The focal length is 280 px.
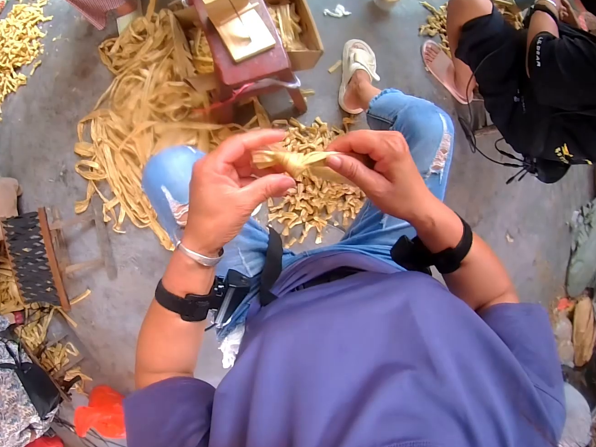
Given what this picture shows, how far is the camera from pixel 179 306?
0.273 metres

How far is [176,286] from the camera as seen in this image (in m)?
0.264

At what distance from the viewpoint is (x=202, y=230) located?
0.800ft

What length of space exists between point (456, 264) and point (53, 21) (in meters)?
1.661

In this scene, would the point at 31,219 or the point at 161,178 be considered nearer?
the point at 161,178

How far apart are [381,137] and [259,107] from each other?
2.192 ft

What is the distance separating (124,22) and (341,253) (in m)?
1.019

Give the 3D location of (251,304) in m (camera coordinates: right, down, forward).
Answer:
(-0.071, 0.129, 0.427)

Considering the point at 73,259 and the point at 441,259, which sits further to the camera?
the point at 73,259

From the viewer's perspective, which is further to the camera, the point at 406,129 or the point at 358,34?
the point at 358,34

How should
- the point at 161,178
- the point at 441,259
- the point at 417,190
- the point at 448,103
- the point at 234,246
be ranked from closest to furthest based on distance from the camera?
the point at 417,190 → the point at 441,259 → the point at 161,178 → the point at 234,246 → the point at 448,103

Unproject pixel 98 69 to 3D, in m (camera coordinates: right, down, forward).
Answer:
(-0.724, -0.603, 0.742)

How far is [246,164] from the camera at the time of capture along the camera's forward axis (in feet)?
0.920

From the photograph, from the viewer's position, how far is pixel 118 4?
575 millimetres

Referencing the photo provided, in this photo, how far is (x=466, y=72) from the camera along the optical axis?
64.4 cm

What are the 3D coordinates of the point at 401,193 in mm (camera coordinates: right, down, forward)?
(99, -27, 254)

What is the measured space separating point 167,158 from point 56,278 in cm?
60.4

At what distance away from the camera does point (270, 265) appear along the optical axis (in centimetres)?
44.4

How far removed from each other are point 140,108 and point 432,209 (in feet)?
2.783

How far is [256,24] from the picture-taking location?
0.377 meters

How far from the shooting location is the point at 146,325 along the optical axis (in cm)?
27.7

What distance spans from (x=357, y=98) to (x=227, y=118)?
380mm

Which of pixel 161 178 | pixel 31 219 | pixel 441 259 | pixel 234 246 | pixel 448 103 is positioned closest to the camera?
pixel 441 259
